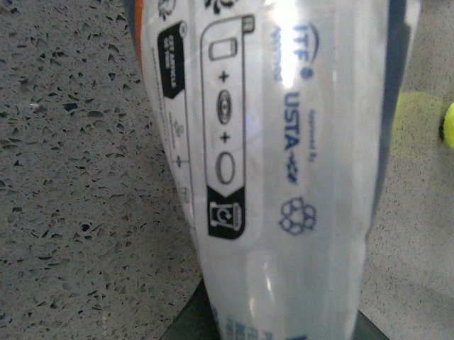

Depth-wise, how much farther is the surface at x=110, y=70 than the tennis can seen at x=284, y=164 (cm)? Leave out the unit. 5.0
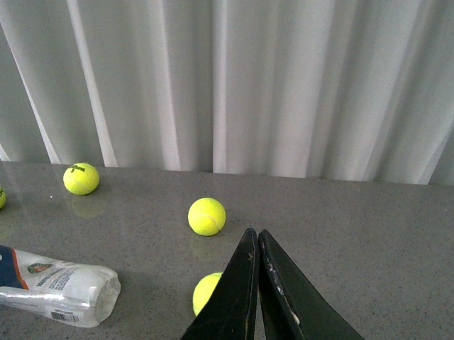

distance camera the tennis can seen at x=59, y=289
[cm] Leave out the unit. 33.4
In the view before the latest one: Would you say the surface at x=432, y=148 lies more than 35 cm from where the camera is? No.
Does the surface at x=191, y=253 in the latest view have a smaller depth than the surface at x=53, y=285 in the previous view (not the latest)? No.
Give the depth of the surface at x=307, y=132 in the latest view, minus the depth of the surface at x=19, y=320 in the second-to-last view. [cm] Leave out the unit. 54.6
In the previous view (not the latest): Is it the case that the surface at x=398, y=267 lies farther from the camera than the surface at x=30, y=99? Yes.
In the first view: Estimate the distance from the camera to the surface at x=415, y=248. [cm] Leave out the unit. 25.0
